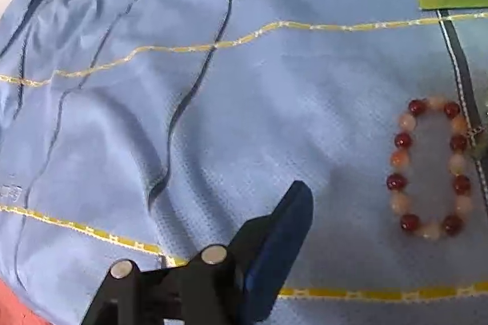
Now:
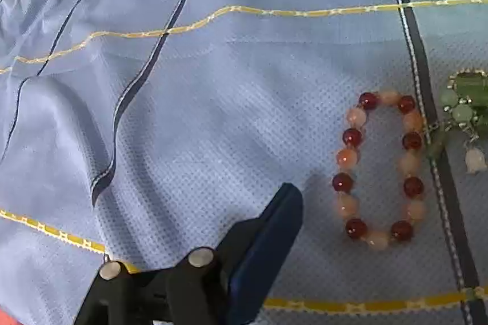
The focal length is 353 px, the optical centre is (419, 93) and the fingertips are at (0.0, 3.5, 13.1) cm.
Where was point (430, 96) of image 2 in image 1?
[473, 102]
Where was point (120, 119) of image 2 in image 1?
[173, 128]
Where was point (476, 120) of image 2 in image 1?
out of view
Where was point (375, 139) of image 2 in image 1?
[425, 142]
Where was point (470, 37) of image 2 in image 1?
out of view
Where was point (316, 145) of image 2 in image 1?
[370, 149]
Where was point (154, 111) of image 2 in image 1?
[208, 120]
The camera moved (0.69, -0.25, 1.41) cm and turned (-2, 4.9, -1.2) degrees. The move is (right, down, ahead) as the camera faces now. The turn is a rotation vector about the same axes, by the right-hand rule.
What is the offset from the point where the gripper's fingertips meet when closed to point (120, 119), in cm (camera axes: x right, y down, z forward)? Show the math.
In image 1: (173, 128)
Lens distortion: too large to triangulate
Depth by eye ≈ 13.7 cm
Right of the camera ≈ -16.0 cm
Down from the camera ≈ 1.4 cm
Offset = (right, down, depth) - fingertips = (-16.0, 1.4, 13.7) - (0.0, 3.5, 13.1) = (-16.0, -2.1, 0.6) cm
Between the fingers? no
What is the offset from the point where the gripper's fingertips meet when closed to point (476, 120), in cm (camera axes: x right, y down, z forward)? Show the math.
In image 1: out of view, so can't triangulate
Depth by eye ≈ 14.5 cm
Right of the camera = (x - centre x) · depth / focal length = (476 - 419) · 14.5 / 353 = 2.3 cm
Down from the camera = (y - centre y) · depth / focal length = (120 - 93) · 14.5 / 353 = 1.1 cm
Offset = (right, down, depth) - fingertips = (2.3, 1.1, 14.5) - (0.0, 3.5, 13.1) = (2.3, -2.4, 1.4) cm
Between the fingers? no
